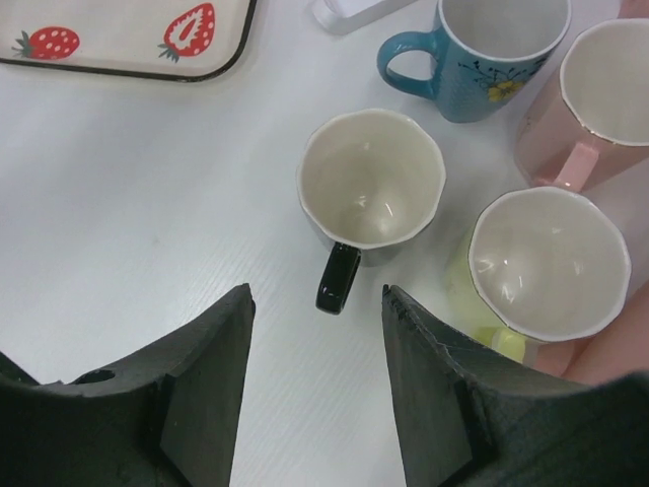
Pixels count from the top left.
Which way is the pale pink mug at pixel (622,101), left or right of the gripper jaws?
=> Right.
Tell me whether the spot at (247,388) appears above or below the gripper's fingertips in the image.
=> Below.
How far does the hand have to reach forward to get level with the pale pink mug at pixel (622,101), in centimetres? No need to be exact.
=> 15 centimetres.
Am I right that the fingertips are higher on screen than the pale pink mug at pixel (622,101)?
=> No.
